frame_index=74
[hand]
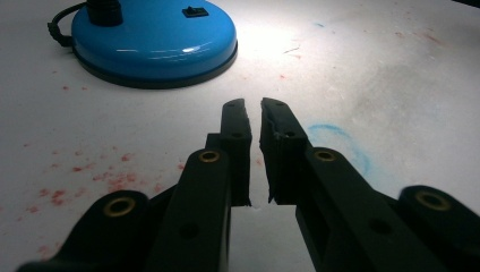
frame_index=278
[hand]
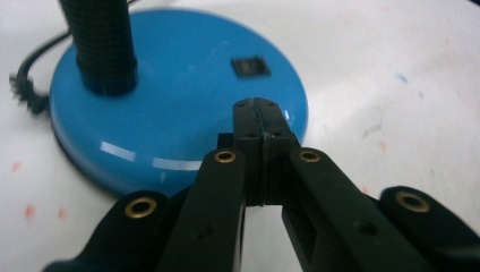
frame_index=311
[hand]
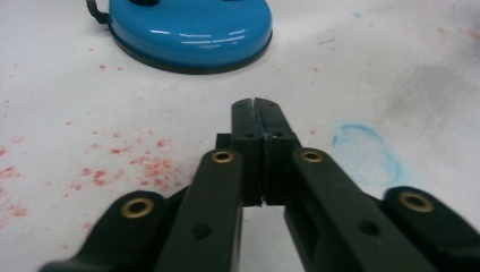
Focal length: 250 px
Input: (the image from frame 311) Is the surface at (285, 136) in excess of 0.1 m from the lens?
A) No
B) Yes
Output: A)
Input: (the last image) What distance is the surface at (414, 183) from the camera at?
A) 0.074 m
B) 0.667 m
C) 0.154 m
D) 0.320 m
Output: C)
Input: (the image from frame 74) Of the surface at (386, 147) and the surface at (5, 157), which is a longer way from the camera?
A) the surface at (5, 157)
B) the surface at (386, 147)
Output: B)
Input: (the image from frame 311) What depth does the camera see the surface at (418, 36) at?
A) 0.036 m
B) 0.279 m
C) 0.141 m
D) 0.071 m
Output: B)
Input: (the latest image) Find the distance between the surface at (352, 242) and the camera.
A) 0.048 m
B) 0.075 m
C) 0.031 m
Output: A)
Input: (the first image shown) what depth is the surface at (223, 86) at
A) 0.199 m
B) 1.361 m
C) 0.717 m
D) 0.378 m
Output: A)
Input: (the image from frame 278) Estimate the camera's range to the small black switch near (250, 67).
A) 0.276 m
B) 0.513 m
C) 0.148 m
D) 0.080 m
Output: C)
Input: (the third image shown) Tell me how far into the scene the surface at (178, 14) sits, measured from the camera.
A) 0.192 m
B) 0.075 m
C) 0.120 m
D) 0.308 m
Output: A)
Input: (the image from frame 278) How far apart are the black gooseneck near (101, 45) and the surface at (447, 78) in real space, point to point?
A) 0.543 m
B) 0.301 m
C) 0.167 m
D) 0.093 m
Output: B)
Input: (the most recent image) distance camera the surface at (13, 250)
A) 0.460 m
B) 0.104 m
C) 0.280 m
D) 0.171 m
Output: B)
